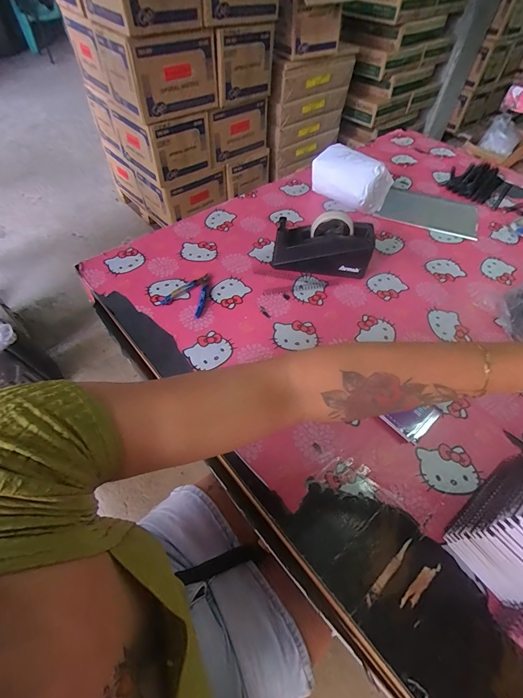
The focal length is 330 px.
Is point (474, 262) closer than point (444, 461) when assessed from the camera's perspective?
No

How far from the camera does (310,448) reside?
498 millimetres

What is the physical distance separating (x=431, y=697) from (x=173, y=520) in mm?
405

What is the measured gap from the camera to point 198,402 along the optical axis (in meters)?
0.267

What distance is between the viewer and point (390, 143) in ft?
3.697

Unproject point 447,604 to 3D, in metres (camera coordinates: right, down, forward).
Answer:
(0.221, 0.303, 0.396)

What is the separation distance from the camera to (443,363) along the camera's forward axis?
0.927 feet

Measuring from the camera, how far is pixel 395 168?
1.062 meters

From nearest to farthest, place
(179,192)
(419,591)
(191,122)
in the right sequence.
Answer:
1. (419,591)
2. (191,122)
3. (179,192)

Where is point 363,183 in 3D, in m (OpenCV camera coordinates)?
(0.246, -0.400, 0.807)

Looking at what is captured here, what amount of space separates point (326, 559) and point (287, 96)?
2.572 m

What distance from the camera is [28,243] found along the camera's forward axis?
2.310 metres

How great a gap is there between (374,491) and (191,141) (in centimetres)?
203.7

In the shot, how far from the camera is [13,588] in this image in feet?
0.565

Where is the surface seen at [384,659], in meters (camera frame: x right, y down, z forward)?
(0.136, 0.342, 0.367)

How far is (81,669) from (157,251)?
0.715 metres

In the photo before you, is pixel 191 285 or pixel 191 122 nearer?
pixel 191 285

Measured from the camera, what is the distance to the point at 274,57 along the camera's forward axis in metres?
1.963

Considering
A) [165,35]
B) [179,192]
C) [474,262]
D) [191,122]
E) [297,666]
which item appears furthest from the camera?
[179,192]

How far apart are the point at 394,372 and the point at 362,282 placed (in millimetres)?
479

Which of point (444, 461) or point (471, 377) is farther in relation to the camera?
point (444, 461)

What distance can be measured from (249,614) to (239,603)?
0.81 inches

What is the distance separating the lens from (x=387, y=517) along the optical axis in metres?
0.448
